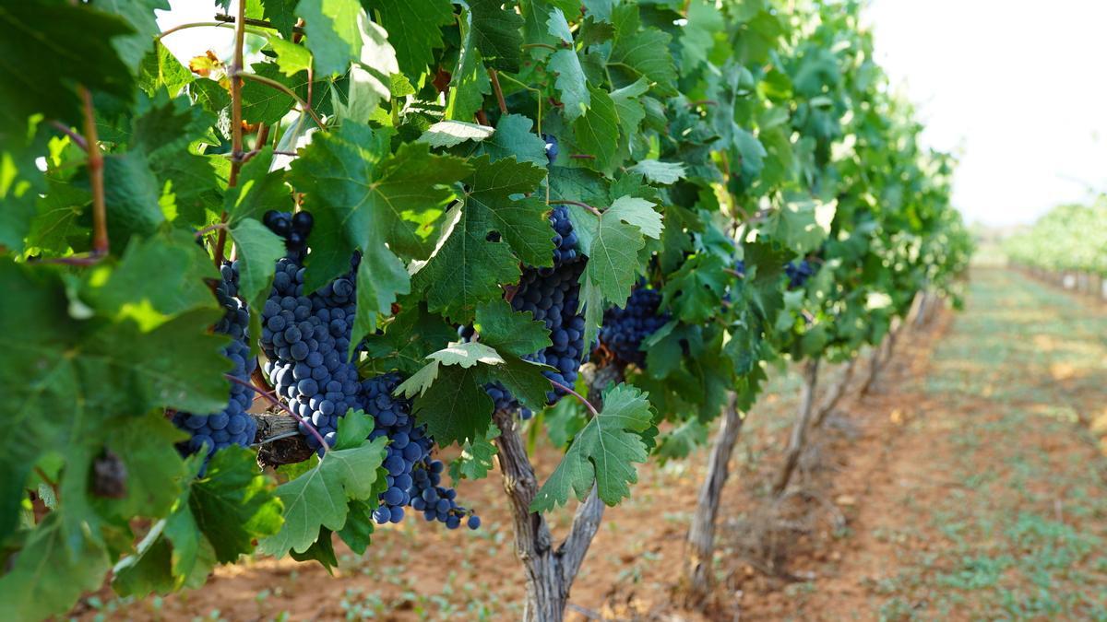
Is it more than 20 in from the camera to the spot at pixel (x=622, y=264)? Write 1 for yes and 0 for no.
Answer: 1
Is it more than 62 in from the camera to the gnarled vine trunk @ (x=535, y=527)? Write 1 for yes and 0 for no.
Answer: 0
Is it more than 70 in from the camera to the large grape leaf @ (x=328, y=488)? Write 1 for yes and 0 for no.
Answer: 0
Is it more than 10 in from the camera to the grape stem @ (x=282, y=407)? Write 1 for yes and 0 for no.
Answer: 1
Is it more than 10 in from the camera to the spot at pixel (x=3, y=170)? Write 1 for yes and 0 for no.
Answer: 1
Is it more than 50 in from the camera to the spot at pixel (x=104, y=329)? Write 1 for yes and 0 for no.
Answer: 0
